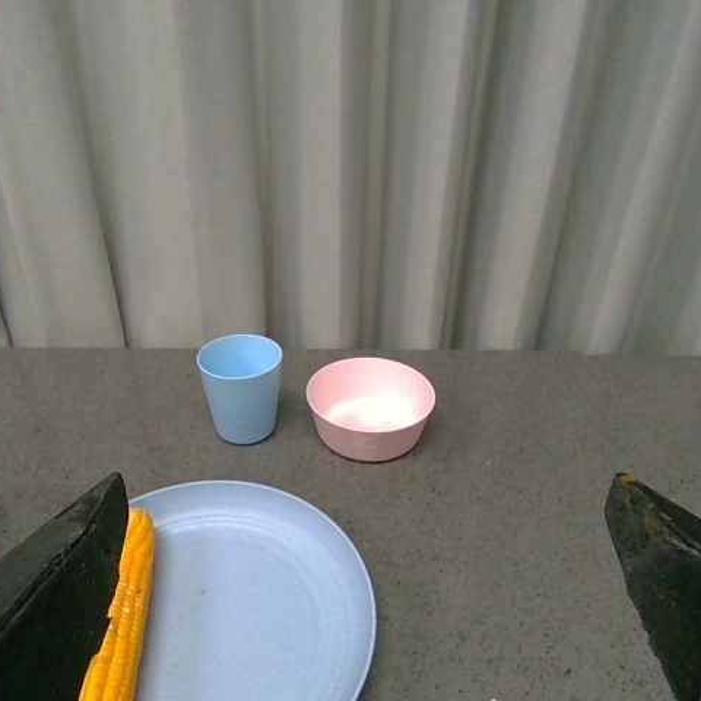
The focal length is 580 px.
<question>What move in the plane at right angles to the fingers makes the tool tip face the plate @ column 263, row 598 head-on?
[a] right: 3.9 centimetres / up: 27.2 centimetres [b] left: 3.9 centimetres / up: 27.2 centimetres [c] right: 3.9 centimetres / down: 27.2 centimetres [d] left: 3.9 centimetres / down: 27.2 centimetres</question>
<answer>d</answer>
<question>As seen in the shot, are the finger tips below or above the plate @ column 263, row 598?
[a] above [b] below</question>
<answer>a</answer>
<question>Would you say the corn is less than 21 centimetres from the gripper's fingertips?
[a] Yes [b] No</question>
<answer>b</answer>
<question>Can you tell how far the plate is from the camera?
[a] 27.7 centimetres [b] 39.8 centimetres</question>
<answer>b</answer>
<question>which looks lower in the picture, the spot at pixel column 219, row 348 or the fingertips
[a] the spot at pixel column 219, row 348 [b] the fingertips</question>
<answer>b</answer>
